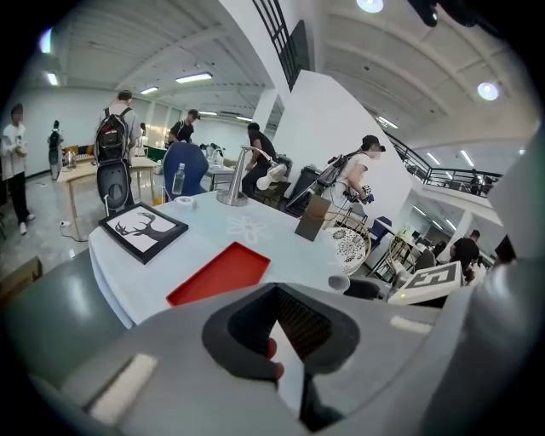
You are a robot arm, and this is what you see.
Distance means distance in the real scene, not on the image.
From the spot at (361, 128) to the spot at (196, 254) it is 3.645 meters.
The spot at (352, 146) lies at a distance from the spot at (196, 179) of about 3.118 meters.
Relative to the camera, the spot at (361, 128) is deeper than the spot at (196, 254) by 1.979 meters.
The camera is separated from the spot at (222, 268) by 0.243 meters.
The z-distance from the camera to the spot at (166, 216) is 0.295 meters.
